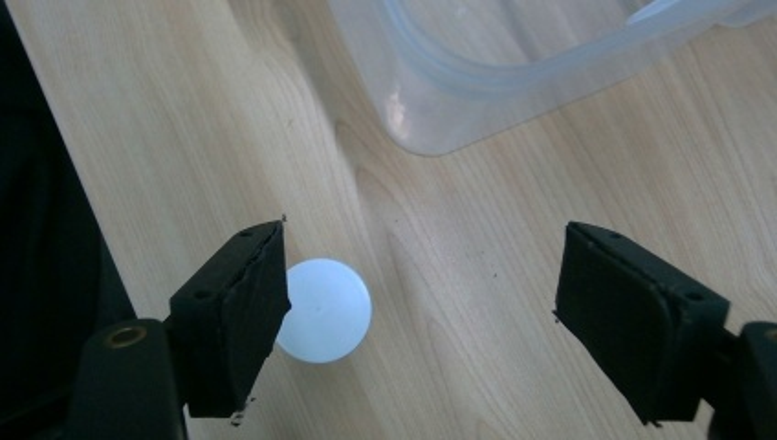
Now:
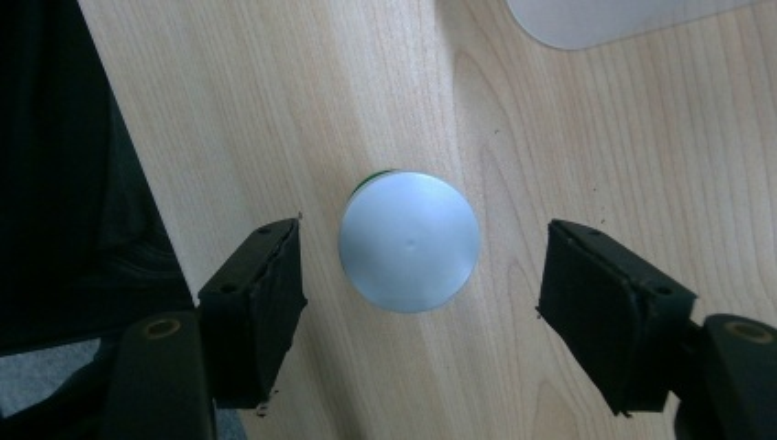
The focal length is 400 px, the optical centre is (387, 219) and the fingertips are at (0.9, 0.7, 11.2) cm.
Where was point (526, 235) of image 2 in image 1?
[437, 297]
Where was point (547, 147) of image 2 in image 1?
[437, 226]
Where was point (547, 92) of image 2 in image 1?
[428, 186]
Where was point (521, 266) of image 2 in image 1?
[437, 322]
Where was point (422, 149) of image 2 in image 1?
[341, 241]
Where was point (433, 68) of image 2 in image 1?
[340, 182]
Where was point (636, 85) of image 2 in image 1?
[494, 171]
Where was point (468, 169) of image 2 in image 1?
[379, 251]
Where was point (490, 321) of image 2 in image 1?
[420, 372]
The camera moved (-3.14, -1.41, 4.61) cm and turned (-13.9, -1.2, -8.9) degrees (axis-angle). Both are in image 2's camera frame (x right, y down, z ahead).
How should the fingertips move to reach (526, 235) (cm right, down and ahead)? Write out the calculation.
Same point in image 1: (437, 297)
Lens distortion: small
Corrected for the turn = (437, 297) rotated by (13.9, 1.2, 8.9) degrees = (439, 207)
Shift in x = 439 - 526 = -87 px
Pixels from centre = 439 - 387 = 52 px
Depth = (focal length * move right - pixels from centre * move ahead) / shift = (400 * (-3.14) - 52 * 4.61) / (-87) = (-1256 - 239.72) / (-87) = -1495.72 / (-87) = 17.2 cm
Right of the camera = (x - centre x) * depth / focal length = (526 - 387) * 17.2 / 400 = 6.0 cm
Down from the camera = (y - centre y) * depth / focal length = (235 - 219) * 17.2 / 400 = 0.7 cm
Offset = (right, down, depth) - fingertips = (6.0, 0.7, 17.2) - (0.9, 0.7, 11.2) = (5.1, 0.0, 6.0) cm
Would the fingertips close on that exact spot? no
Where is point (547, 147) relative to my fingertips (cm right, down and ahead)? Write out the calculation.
Same point in image 1: (437, 226)
Lens distortion: small
Corrected for the turn = (437, 226) rotated by (13.9, 1.2, 8.9) degrees = (453, 136)
Shift in x = 453 - 547 = -94 px
Pixels from centre = 453 - 387 = 66 px
Depth = (focal length * move right - pixels from centre * move ahead) / shift = (400 * (-3.14) - 66 * 4.61) / (-94) = (-1256 - 304.26) / (-94) = -1560.26 / (-94) = 16.6 cm
Right of the camera = (x - centre x) * depth / focal length = (547 - 387) * 16.6 / 400 = 6.6 cm
Down from the camera = (y - centre y) * depth / focal length = (147 - 219) * 16.6 / 400 = -3.0 cm
Offset = (right, down, depth) - fingertips = (6.6, -3.0, 16.6) - (0.9, 0.7, 11.2) = (5.7, -3.7, 5.4) cm
Would the fingertips close on that exact spot? no
